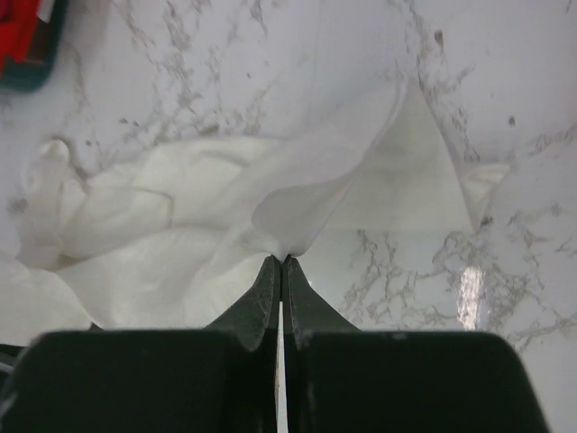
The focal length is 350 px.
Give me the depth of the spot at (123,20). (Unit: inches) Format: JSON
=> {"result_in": 17.2}
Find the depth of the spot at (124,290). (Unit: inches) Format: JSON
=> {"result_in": 14.7}
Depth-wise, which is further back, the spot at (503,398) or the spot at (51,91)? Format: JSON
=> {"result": "spot at (51,91)"}
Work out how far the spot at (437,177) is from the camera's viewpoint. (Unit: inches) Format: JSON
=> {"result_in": 11.5}
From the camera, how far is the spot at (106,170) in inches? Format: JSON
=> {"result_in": 17.1}
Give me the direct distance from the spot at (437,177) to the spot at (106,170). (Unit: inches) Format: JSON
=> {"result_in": 14.8}
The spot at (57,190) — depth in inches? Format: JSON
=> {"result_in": 18.0}
